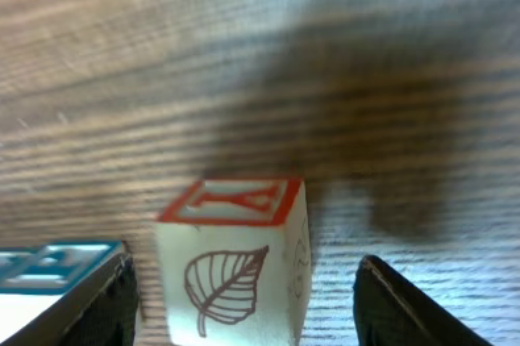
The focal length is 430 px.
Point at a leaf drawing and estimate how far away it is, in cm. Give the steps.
Location: (223, 272)
Endpoints: (224, 251), (231, 323)
Size in pixels = sqrt((231 - 224)^2 + (323 - 251)^2) = 72 px
Actual size ≈ 1.5 cm
Depth = focal length * actual size / size in pixels = 430 * 1.5 / 72 = 9.0 cm
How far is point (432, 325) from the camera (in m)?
0.06
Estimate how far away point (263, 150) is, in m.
0.11
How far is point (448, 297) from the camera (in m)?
0.11
